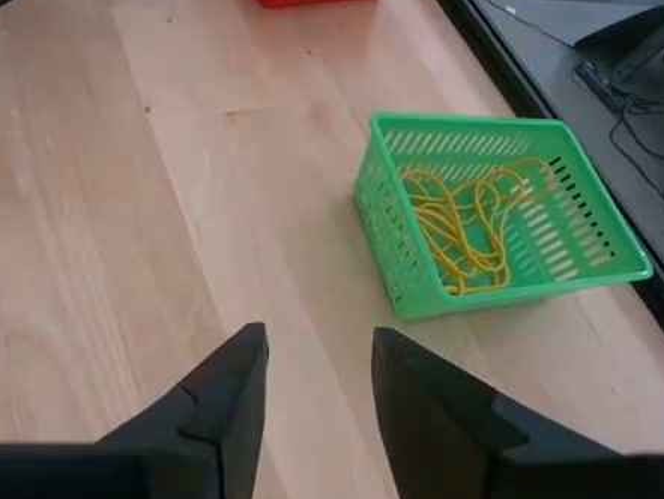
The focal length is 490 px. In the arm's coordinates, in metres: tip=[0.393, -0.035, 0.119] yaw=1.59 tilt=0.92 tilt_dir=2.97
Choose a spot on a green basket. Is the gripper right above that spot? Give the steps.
Green basket: at (573, 250)
Where the gripper would land: (231, 443)
Error right in the picture ≈ 0.210 m
Error up in the picture ≈ 0.124 m
Picture right, in the arm's axes = (cos(yaw), sin(yaw)) = (cos(1.59), sin(1.59)) = (-0.019, 1.000)
Picture up, in the arm's axes = (-sin(yaw), cos(yaw)) = (-1.000, -0.019)
Move = error right * picture right + error up * picture up = 0.210 * (-0.019, 1.000) + 0.124 * (-1.000, -0.019) = (-0.128, 0.208) m
Target = tip + move = (0.393, -0.035) + (-0.128, 0.208) = (0.265, 0.173) m
Length of the move = sqrt((-0.128)^2 + 0.208^2) = 0.244 m
Lined up (within 0.02 m)? 0.244 >= 0.02, so no
